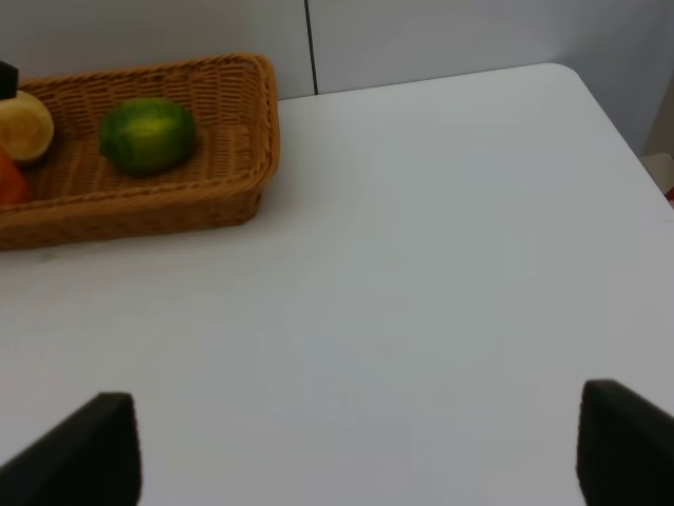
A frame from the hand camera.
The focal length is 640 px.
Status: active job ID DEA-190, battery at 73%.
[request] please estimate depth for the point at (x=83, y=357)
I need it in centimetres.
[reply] 45.7 centimeters
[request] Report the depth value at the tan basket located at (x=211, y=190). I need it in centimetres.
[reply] 48.2 centimeters
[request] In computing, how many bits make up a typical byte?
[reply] Eight bits.
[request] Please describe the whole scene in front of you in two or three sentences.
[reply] I'm looking down at a white tabletop that is mostly empty, with a brown woven basket near its far left side. The basket holds a rounded green item, and a pale round item and an orange-red item are partly cut off at the left edge. Grey panels stand behind the table, and dark, blurry gripper fingers show at the bottom corners.
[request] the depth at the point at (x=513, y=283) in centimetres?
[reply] 47.9 centimeters
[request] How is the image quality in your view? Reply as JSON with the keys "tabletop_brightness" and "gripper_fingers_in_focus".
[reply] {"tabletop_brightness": "bright", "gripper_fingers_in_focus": false}
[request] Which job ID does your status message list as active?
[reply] The active job ID is DEA-190.
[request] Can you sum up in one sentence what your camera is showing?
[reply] A mostly bare white table with a brown woven basket at the upper left, holding a rounded green item and parts of a pale item and an orange-red one.
